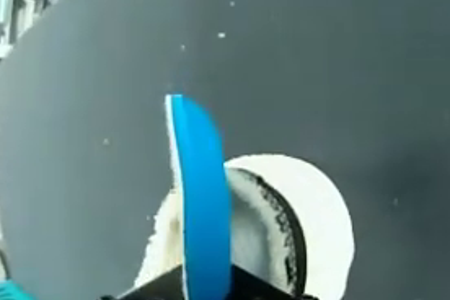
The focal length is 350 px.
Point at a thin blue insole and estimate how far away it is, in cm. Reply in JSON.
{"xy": [196, 219], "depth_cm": 8.7}
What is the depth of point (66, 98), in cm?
31.4
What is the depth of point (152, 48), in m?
0.220
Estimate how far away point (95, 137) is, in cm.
27.5
